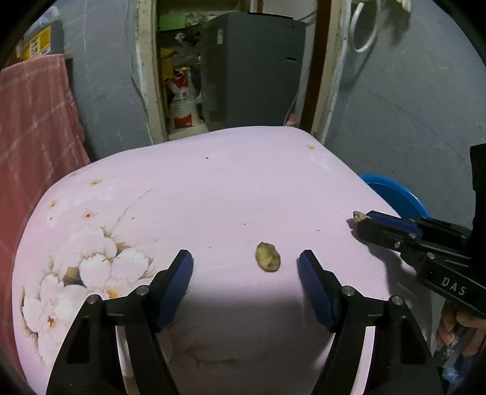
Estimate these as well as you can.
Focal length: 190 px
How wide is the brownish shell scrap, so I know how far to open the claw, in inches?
0.7in.
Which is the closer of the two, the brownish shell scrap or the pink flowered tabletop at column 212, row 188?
The brownish shell scrap.
